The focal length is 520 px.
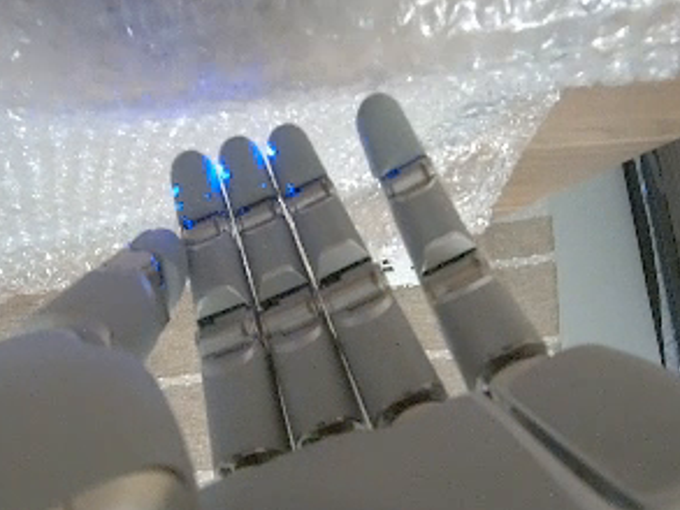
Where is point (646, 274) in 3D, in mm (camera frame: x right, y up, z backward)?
(906, -65, -1678)

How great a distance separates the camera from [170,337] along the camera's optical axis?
0.59m

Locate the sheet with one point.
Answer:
(247, 40)

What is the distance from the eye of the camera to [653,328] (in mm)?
1654

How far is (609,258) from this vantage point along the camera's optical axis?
1.64 meters

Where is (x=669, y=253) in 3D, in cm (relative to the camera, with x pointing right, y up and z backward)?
(97.4, -0.8, -169.0)

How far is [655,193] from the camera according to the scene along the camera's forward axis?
67.74 inches

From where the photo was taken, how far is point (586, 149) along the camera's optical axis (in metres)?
0.39

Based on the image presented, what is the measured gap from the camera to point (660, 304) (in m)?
1.66

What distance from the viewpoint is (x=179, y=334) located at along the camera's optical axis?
0.59 meters

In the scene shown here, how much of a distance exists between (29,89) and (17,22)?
0.03 metres

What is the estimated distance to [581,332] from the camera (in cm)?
154.7
